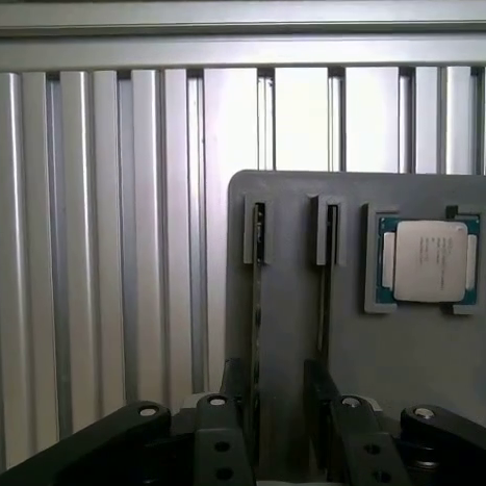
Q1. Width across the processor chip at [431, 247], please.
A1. Approx. 3.8 centimeters

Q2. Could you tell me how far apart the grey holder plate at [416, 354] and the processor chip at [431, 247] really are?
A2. Approx. 6.2 centimeters

